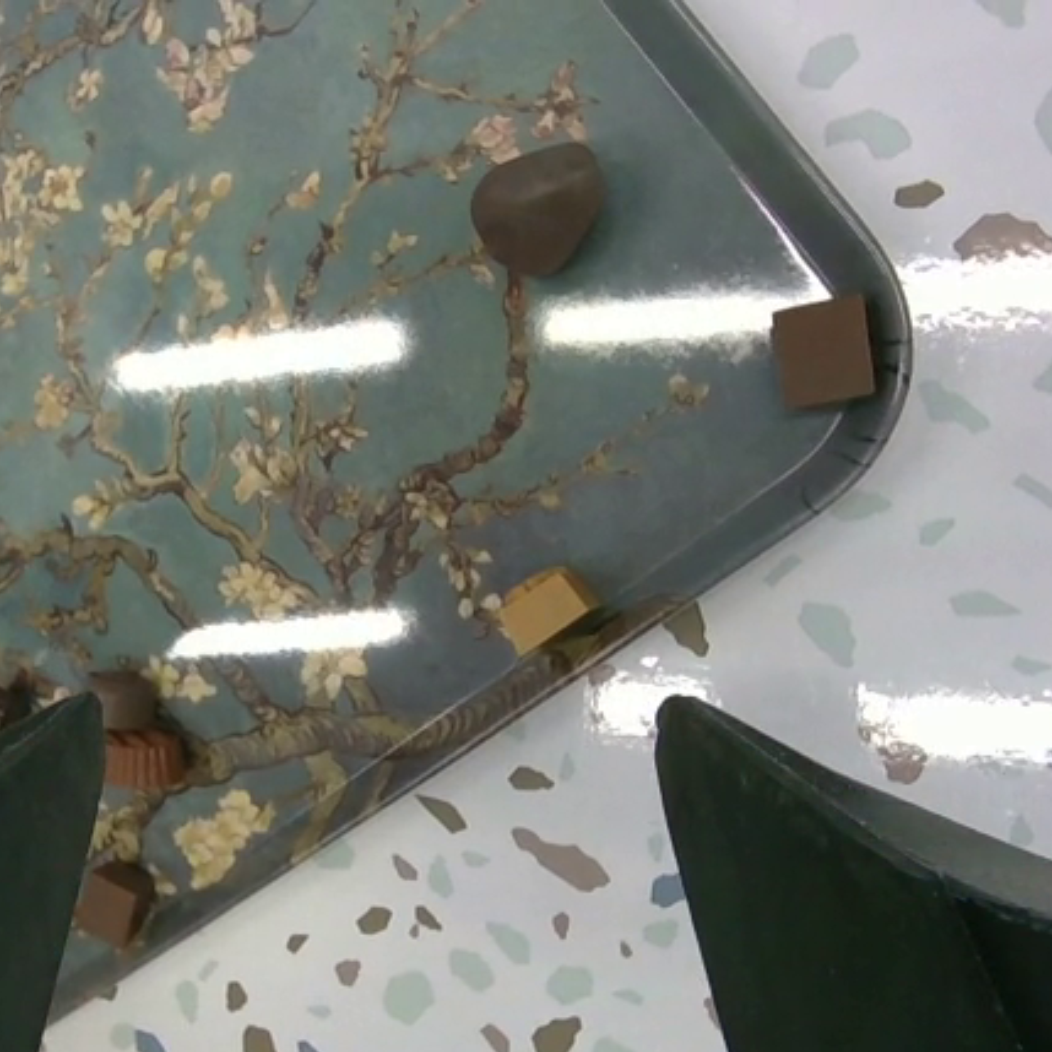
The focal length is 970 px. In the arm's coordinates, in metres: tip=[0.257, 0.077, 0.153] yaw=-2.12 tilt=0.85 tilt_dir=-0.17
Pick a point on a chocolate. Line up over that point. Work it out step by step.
Chocolate: at (540, 202)
Going straight down, the gripper lands at: (555, 627)
Error right in the picture ≈ -0.002 m
Error up in the picture ≈ 0.107 m
Picture right, in the arm's axes = (cos(yaw), sin(yaw)) = (cos(-2.12), sin(-2.12)) = (-0.522, -0.853)
Picture up, in the arm's axes = (-sin(yaw), cos(yaw)) = (0.853, -0.522)
Move = error right * picture right + error up * picture up = -0.002 * (-0.522, -0.853) + 0.107 * (0.853, -0.522) = (0.092, -0.054) m
Goal = tip + move = (0.257, 0.077) + (0.092, -0.054) = (0.349, 0.023) m
Length of the move = sqrt(0.092^2 + (-0.054)^2) = 0.107 m
Lined up to begin with (within 0.02 m)? 0.107 >= 0.02, so no
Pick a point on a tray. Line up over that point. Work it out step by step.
Tray: at (109, 349)
Going straight down, the gripper lands at: (555, 627)
Error right in the picture ≈ -0.152 m
Error up in the picture ≈ 0.084 m
Picture right, in the arm's axes = (cos(yaw), sin(yaw)) = (cos(-2.12), sin(-2.12)) = (-0.522, -0.853)
Picture up, in the arm's axes = (-sin(yaw), cos(yaw)) = (0.853, -0.522)
Move = error right * picture right + error up * picture up = -0.152 * (-0.522, -0.853) + 0.084 * (0.853, -0.522) = (0.151, 0.086) m
Goal = tip + move = (0.257, 0.077) + (0.151, 0.086) = (0.408, 0.163) m
Length of the move = sqrt(0.151^2 + 0.086^2) = 0.174 m
Lined up to begin with (within 0.02 m)? 0.174 >= 0.02, so no
